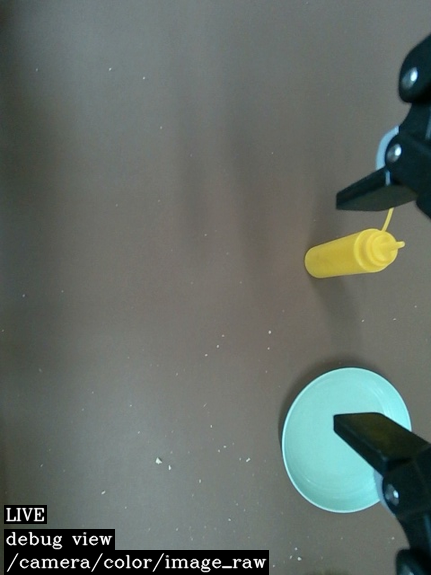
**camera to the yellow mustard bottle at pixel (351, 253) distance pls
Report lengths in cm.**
Approximately 38.9 centimeters

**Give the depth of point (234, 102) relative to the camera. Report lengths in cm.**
Approximately 50.0 centimeters

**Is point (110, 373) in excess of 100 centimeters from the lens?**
No

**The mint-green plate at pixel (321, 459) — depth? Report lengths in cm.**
Approximately 49.6 centimeters

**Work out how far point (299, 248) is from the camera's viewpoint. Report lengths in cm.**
Approximately 50.8 centimeters

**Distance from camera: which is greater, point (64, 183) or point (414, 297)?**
Point (414, 297)

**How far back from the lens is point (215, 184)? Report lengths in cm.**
Approximately 48.9 centimeters

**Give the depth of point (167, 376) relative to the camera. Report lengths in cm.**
Approximately 46.8 centimeters

